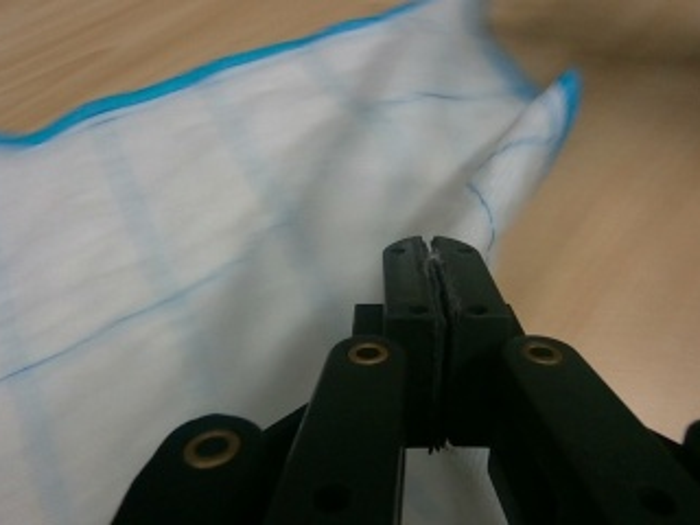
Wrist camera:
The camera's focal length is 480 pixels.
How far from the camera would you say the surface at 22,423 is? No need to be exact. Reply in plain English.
Looks like 141 millimetres.

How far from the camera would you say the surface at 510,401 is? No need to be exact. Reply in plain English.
Looks like 70 millimetres.

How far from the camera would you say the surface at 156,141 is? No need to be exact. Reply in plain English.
Looks like 193 millimetres.

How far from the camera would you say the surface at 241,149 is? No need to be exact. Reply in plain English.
Looks like 192 millimetres.

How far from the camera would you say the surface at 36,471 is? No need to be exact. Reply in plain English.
Looks like 135 millimetres.

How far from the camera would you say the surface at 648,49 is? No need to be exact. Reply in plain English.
Looks like 230 millimetres.

